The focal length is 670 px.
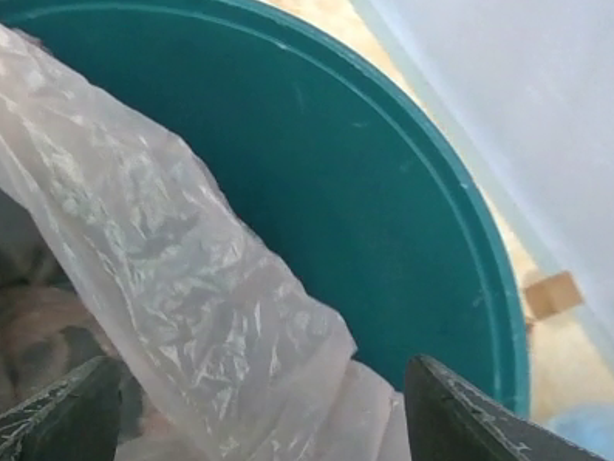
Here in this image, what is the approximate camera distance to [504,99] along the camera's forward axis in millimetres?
595

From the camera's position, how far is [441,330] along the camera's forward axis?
0.269m

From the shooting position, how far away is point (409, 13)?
63.3 centimetres

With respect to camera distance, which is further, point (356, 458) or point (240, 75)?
point (240, 75)

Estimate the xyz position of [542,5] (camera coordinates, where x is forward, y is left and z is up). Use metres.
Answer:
(0.531, -0.179, 0.171)

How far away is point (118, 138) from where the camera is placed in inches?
7.07

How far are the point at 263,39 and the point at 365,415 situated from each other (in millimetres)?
143

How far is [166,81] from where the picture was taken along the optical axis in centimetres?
26.5

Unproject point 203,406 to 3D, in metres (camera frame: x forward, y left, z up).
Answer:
(0.172, 0.027, -0.046)

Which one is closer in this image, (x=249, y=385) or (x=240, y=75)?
(x=249, y=385)

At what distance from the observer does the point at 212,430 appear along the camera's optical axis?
172mm

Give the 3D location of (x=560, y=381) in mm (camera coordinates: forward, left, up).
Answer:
(563, -213, -128)

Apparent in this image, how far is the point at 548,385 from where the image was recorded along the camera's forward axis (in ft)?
1.830

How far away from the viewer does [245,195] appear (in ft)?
1.022

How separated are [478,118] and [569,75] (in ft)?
0.328

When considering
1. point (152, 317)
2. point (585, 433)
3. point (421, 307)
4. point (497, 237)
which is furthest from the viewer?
point (585, 433)

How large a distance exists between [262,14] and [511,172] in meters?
0.422

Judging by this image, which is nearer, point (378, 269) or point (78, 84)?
point (78, 84)

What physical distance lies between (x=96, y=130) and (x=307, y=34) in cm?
10.2

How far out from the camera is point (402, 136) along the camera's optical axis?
25.8 cm

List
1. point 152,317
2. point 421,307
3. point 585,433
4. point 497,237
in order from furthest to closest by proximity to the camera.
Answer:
point 585,433 > point 421,307 > point 497,237 > point 152,317

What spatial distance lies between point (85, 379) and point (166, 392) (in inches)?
1.97

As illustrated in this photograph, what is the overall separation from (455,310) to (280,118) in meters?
0.104
